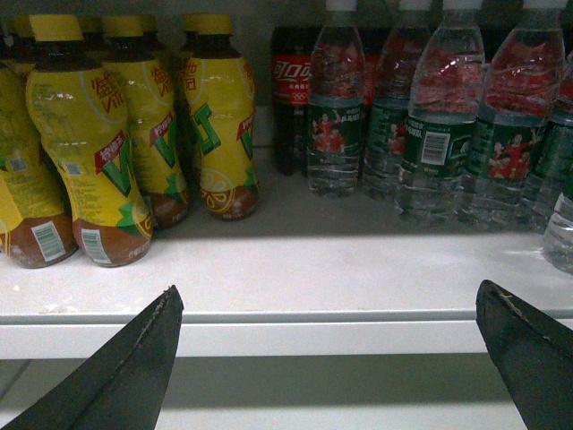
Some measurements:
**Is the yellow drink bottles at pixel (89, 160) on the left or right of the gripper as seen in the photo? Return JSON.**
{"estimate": "left"}

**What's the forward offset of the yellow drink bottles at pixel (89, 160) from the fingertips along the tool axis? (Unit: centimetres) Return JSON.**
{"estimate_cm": 18.8}

